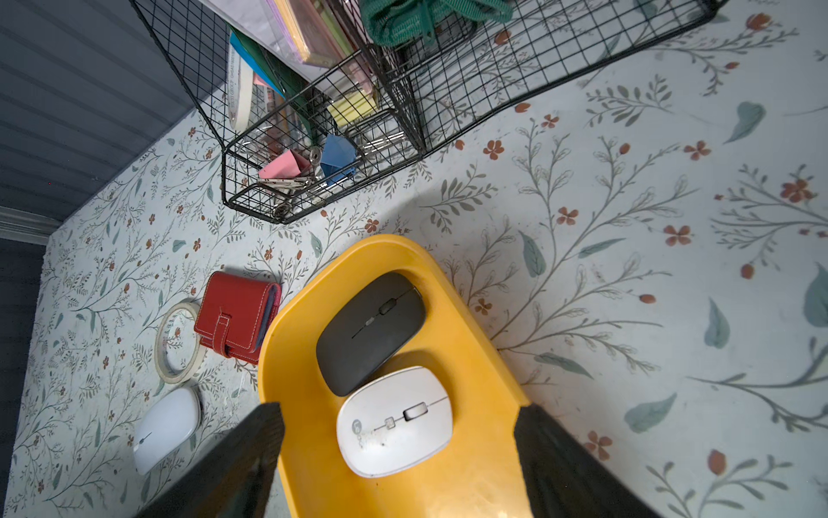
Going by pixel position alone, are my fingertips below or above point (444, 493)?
above
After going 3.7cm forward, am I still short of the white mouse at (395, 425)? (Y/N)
Y
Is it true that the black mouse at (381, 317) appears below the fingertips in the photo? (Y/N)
N
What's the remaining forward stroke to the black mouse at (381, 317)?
12.4cm
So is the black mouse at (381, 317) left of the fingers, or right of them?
left
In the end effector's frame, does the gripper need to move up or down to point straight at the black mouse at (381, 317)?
down
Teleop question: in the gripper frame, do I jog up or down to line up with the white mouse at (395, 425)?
down
